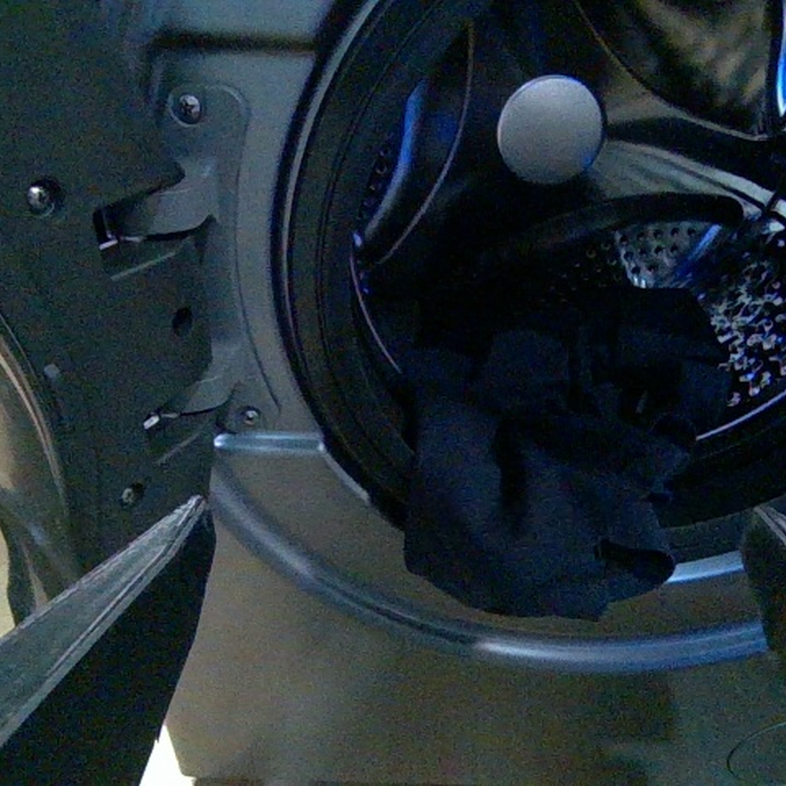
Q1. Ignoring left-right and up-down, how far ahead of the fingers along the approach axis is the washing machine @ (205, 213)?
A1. 0.187 m

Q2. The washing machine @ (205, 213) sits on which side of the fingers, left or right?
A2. left

